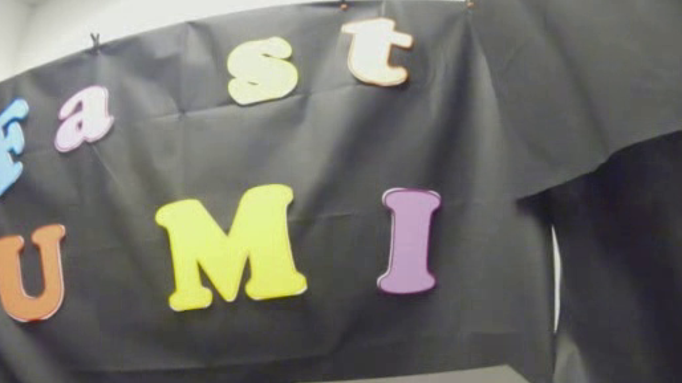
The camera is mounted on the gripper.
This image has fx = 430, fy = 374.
Give the depth of the spot at column 227, row 236 relative to the camera. I need it in m.
1.057 m.
Pick the farther one: the spot at column 353, row 204 or the spot at column 649, row 214.
The spot at column 353, row 204.
how far away is the spot at column 97, row 89 from the camera in this shot
I need it in m.
1.208 m.
Let me know the depth of the spot at column 198, row 224. I need it in m.
1.066 m.
Say the depth of the spot at column 350, row 131. I need it in m.
1.126 m.
Depth estimate for the spot at column 307, row 115, please. I need it in m.
1.162 m.
